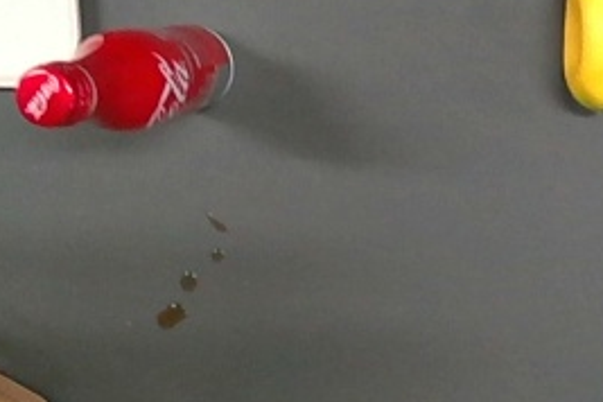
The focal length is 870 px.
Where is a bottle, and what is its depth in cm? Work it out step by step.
Position in the image: (127, 80)
Edges: (120, 30), (127, 129)
Apparent size = sqrt((127 - 120)**2 + (129 - 30)**2) = 99 px
True size ~ 5.1 cm
Depth = focal length * true size / apparent size = 870 * 5.1 / 99 = 44.8 cm
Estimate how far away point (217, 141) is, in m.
0.554
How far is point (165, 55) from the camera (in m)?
0.447
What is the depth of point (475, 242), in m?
0.559
